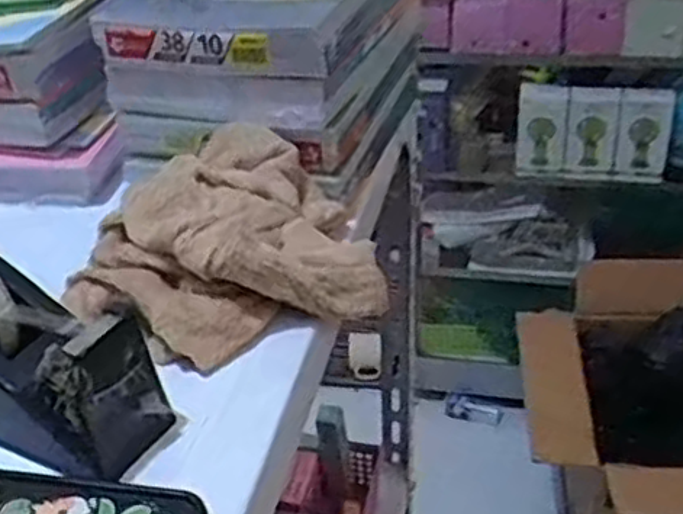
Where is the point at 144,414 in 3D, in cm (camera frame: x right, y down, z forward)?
(-9.7, 7.7, 44.1)

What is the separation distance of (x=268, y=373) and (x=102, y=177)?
0.237 meters

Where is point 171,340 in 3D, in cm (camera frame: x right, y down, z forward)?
(-9.3, 4.5, 49.2)

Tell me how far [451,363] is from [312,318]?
141.5 centimetres

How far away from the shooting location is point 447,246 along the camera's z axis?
1.830 meters

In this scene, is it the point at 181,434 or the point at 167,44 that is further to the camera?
the point at 167,44

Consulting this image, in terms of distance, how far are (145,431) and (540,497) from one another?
1418mm

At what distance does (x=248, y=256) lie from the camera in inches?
19.43

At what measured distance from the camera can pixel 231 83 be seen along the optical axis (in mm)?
581

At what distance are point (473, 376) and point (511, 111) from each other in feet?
1.863

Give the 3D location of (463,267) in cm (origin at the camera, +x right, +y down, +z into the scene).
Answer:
(24.4, 2.3, 185.9)

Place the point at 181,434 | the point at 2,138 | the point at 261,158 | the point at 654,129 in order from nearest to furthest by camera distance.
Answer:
the point at 181,434, the point at 261,158, the point at 2,138, the point at 654,129

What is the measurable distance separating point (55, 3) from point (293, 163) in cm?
20.2

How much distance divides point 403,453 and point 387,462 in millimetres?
24

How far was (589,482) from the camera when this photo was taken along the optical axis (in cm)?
171.3

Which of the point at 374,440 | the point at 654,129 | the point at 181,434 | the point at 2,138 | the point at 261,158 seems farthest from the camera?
the point at 654,129

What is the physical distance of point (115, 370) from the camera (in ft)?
1.390

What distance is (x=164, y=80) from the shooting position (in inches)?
23.42

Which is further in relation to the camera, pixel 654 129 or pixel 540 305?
pixel 540 305

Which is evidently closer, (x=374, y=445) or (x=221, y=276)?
(x=221, y=276)

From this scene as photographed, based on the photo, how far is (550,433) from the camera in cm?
142.9

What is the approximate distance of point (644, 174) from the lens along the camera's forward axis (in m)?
1.653

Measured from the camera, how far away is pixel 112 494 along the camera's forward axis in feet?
1.348
